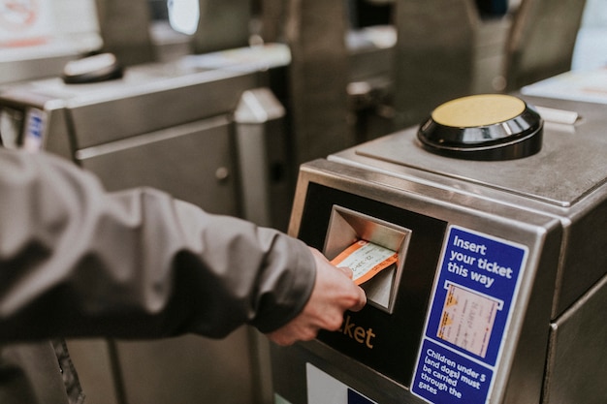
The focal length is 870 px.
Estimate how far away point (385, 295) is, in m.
0.804
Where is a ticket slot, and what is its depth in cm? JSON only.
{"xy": [374, 234], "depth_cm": 83.0}
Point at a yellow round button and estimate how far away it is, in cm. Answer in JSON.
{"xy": [478, 110], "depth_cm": 88.7}
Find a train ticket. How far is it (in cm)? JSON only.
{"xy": [366, 260], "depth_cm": 81.4}
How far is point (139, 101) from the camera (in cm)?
120.8
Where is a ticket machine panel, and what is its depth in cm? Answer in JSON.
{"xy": [405, 295], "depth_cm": 77.8}
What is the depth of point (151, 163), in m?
1.239
